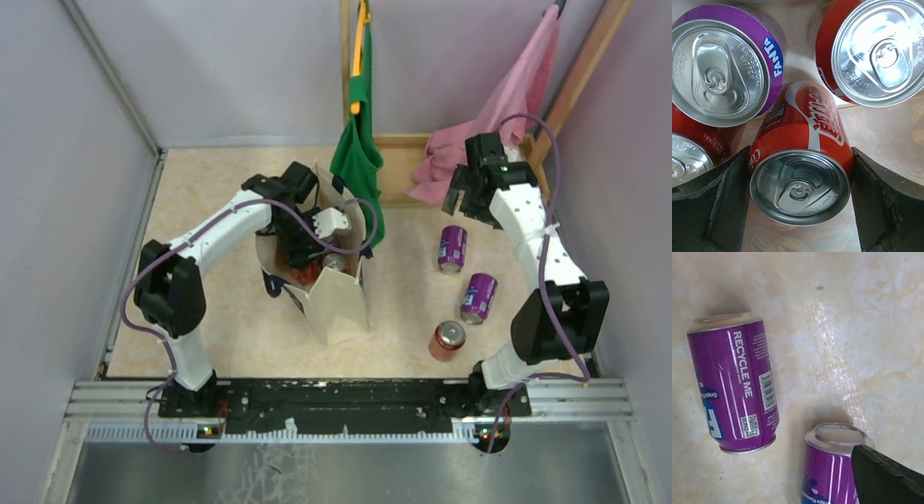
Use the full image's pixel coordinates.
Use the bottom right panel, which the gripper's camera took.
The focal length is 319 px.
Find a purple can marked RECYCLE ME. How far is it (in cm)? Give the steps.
Position in the image: (734, 384)
Edges: (723, 315), (746, 452)
Size in the image = sqrt((746 - 723)**2 + (452 - 315)**2) = 139 px
Real size ~ 11.4 cm
Distance = focal length * real size / size in the image = 319 * 11.4 / 139 = 26.2 cm
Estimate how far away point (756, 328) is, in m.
0.249
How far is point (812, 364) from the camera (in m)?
0.313
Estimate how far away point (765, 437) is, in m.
0.271
